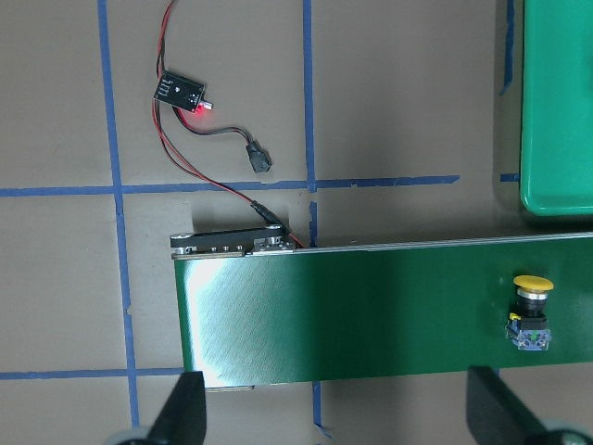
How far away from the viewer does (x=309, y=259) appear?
0.47 metres

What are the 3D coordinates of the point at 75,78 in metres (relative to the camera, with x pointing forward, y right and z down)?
(0.511, -0.266, -0.174)

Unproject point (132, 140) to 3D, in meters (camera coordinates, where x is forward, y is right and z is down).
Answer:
(0.522, -0.203, -0.102)

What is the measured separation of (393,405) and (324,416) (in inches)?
3.65

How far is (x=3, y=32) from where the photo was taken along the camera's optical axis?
503mm

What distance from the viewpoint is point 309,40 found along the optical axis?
20.16 inches

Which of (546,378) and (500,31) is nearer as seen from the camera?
(500,31)

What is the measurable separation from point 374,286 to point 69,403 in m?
0.43

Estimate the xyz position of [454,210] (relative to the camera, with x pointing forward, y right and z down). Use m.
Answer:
(0.543, 0.196, -0.017)

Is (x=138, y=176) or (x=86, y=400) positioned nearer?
(x=138, y=176)

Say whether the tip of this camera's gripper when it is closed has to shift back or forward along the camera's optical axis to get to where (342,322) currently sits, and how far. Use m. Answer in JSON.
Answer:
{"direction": "forward", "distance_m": 0.320}

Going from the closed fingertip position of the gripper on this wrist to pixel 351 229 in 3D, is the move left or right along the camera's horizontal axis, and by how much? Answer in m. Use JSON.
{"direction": "right", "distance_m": 0.054}

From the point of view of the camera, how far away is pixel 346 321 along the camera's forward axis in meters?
0.48

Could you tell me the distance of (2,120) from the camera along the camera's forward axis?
0.52 m

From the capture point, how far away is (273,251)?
471 millimetres

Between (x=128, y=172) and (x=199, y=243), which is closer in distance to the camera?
(x=199, y=243)

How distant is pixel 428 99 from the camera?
1.722 feet

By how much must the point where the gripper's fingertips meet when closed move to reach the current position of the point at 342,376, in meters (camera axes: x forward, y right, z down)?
(0.326, 0.036, 0.115)

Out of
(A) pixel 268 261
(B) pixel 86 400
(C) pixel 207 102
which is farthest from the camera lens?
(B) pixel 86 400

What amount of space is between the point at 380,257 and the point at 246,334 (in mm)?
172

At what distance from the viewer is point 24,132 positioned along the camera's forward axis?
0.52 meters

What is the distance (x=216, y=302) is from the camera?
474mm

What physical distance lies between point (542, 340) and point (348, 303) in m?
0.21

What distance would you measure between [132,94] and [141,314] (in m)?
0.27

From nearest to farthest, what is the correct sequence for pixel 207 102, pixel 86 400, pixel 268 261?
pixel 268 261, pixel 207 102, pixel 86 400

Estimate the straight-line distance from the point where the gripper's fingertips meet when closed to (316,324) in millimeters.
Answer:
324

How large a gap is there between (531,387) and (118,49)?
67.9cm
